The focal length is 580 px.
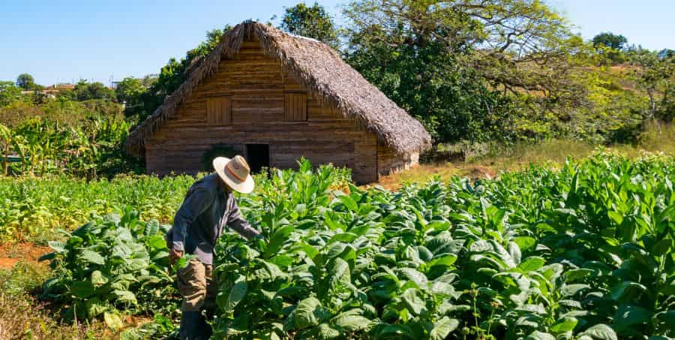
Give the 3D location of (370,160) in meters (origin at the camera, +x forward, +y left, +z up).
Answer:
(16.41, -0.93, 0.26)

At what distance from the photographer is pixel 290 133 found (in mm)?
17031

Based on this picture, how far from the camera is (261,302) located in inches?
156

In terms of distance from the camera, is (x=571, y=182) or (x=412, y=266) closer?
(x=412, y=266)

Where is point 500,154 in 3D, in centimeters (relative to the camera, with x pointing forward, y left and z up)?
(2094, -594, 57)

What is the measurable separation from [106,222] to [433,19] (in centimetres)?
2027

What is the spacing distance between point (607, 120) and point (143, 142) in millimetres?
17625

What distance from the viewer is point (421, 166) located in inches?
840

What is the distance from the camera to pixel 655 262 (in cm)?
313

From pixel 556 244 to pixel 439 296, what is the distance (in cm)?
132

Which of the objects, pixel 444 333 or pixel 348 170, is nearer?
pixel 444 333

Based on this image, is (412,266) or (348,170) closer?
(412,266)

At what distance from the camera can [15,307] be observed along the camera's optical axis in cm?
504

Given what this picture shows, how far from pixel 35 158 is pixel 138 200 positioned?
1075 cm

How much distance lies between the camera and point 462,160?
2216 cm

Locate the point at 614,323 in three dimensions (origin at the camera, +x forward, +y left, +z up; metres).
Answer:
(3.01, -1.45, -0.80)

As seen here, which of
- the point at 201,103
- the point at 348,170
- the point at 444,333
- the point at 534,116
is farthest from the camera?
the point at 534,116

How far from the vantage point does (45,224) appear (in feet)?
28.9

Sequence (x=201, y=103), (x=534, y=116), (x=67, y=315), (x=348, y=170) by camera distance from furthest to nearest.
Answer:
(x=534, y=116)
(x=201, y=103)
(x=348, y=170)
(x=67, y=315)

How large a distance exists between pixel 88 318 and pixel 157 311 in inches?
23.4

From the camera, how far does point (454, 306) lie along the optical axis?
10.8ft

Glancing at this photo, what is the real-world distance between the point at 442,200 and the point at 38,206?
6.28 metres

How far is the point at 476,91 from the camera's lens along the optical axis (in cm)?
2262
